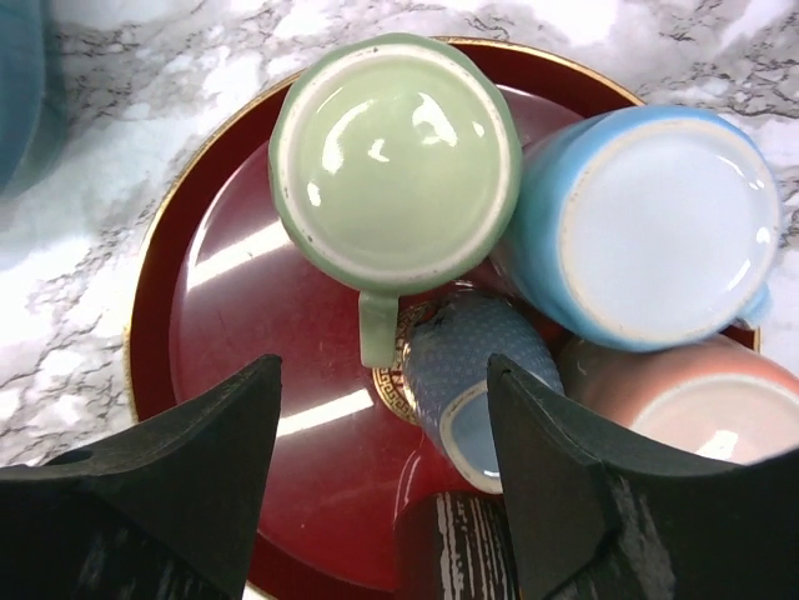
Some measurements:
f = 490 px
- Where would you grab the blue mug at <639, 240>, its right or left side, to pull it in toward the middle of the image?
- left
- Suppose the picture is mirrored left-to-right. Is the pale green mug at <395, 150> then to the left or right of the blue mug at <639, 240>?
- right
